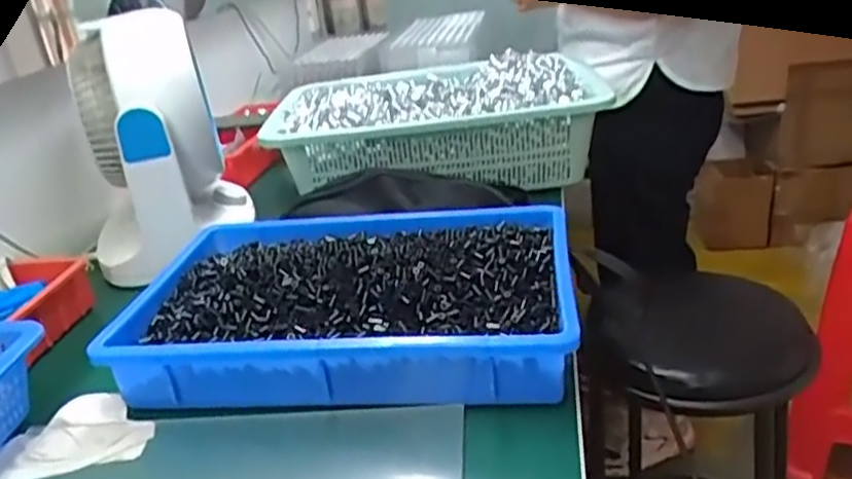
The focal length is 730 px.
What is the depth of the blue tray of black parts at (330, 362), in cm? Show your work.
Edges: (88, 344), (579, 338)
Physical size ~ 42.6 cm
Apparent size = sqrt((579 - 88)**2 + (344 - 338)**2) = 491 px
Distance = focal length * physical size / apparent size = 730 * 42.6 / 491 = 63.3 cm
